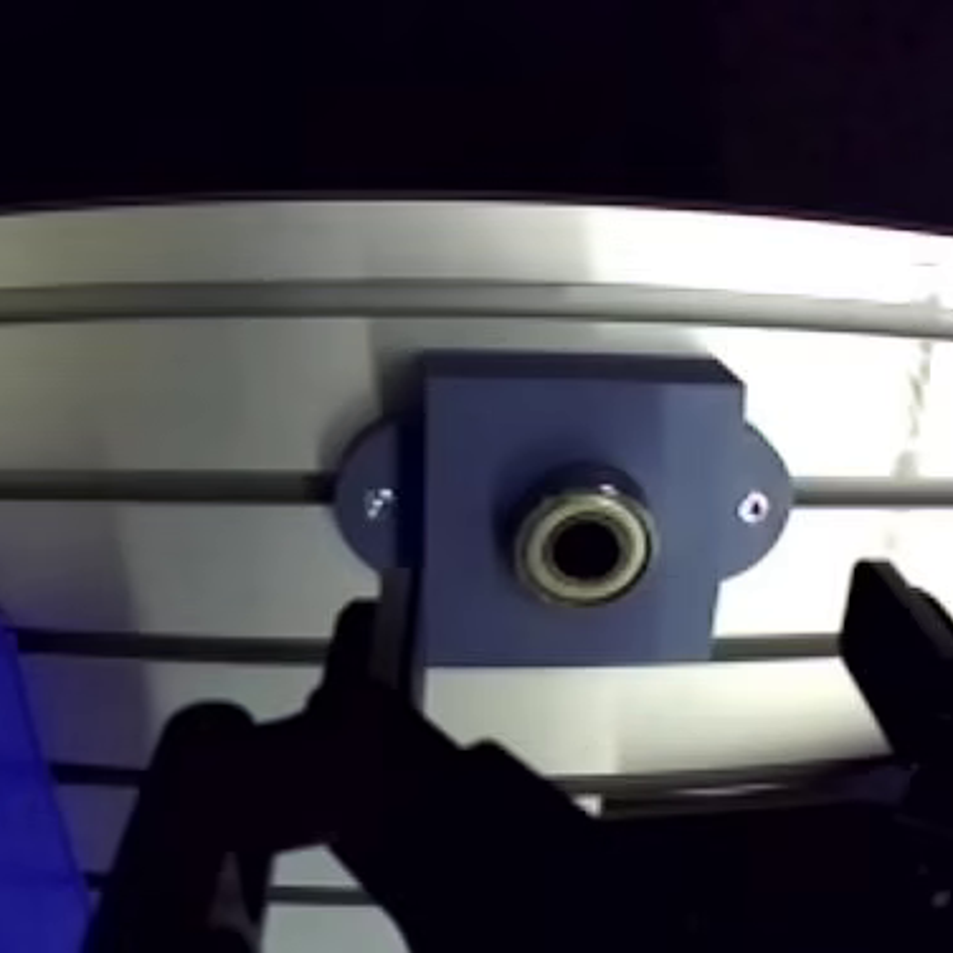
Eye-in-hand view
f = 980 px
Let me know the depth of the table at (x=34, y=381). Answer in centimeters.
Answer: Roughly 23.6 cm.
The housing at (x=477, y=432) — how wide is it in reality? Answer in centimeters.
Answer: Roughly 7.8 cm.
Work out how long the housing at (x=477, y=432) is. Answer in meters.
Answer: Roughly 0.120 m.
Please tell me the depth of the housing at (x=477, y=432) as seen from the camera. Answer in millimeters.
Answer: Roughly 222 mm.
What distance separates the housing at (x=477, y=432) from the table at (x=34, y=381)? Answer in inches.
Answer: Roughly 4.6 in.
